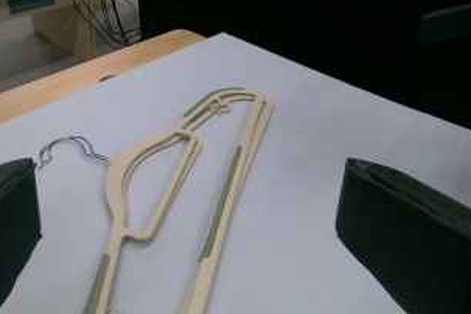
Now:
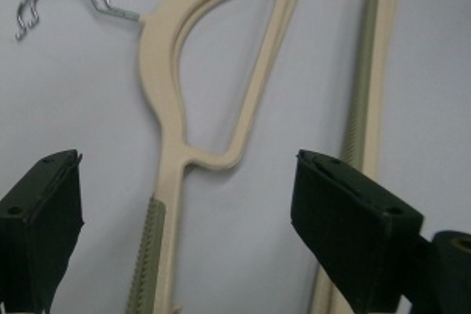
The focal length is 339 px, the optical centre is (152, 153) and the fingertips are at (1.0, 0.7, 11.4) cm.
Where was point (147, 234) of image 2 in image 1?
[98, 270]
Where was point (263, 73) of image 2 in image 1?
[173, 191]
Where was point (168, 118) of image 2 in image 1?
[117, 213]
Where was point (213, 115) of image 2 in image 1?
[143, 213]
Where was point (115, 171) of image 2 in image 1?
[85, 241]
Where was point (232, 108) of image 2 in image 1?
[154, 209]
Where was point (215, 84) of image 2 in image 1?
[146, 196]
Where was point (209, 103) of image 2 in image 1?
[141, 206]
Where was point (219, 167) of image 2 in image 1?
[141, 238]
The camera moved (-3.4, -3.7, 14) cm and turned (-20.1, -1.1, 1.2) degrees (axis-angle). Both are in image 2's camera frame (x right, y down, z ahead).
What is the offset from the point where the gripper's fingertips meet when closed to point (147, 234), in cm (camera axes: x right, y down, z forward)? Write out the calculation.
In image 1: (98, 270)
Lens distortion: small
Without the rotation = (98, 270) rotated by (20.1, 1.1, -1.2) degrees = (109, 148)
Parallax in y = 148 − 234 = -86 px
Pixels from centre = 148 − 153 = -5 px
Depth = (focal length × move down − pixels from centre × move ahead) ÷ parallax = (339 × (-3.7) − (-5) × 14) ÷ (-86) = (-1254.3 − (-70)) ÷ (-86) = -1184.3 ÷ (-86) = 13.8 cm
Right of the camera = (x − centre x) × depth ÷ focal length = (147 − 152) × 13.8 ÷ 339 = -0.2 cm
Down from the camera = (y − centre y) × depth ÷ focal length = (234 − 153) × 13.8 ÷ 339 = 3.3 cm
Offset = (right, down, depth) − fingertips = (-0.2, 3.3, 13.8) − (1.0, 0.7, 11.4) = (-1.2, 2.6, 2.4) cm
Between the fingers? no
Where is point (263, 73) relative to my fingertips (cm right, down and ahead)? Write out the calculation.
In image 1: (173, 191)
Lens distortion: small
Without the rotation = (173, 191) rotated by (20.1, 1.1, -1.2) degrees = (180, 70)
Parallax in x = 180 − 263 = -83 px
Pixels from centre = 180 − 152 = 28 px
Depth = (focal length × move right − pixels from centre × move ahead) ÷ parallax = (339 × (-3.4) − 28 × 14) ÷ (-83) = (-1152.6 − 392) ÷ (-83) = -1544.6 ÷ (-83) = 18.6 cm
Right of the camera = (x − centre x) × depth ÷ focal length = (263 − 152) × 18.6 ÷ 339 = 6.1 cm
Down from the camera = (y − centre y) × depth ÷ focal length = (73 − 153) × 18.6 ÷ 339 = -4.4 cm
Offset = (right, down, depth) − fingertips = (6.1, -4.4, 18.6) − (1.0, 0.7, 11.4) = (5.1, -5.1, 7.2) cm
Between the fingers? no
